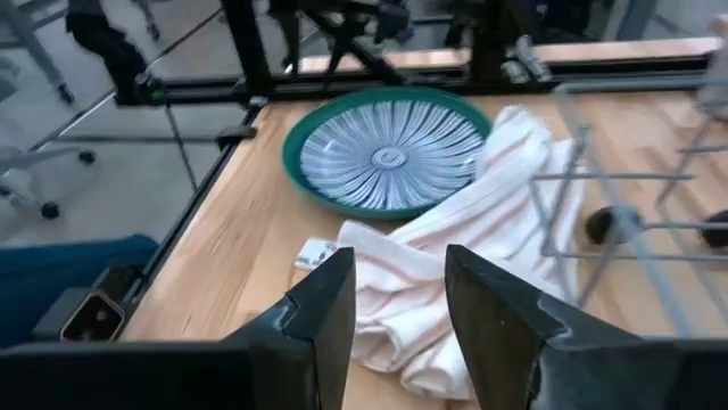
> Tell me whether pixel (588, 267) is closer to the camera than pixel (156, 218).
yes
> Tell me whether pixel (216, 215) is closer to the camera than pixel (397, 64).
yes
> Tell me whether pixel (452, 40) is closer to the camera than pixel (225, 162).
no
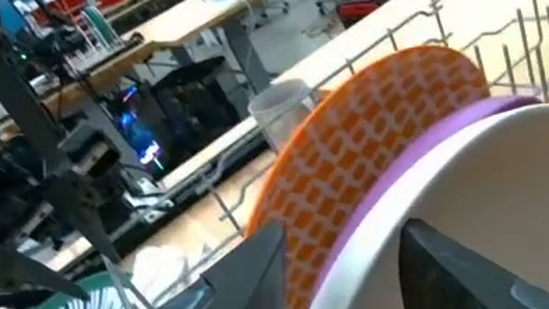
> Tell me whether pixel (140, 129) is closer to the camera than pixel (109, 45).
no
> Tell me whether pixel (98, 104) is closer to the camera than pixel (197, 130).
yes
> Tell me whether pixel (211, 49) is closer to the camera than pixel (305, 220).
no
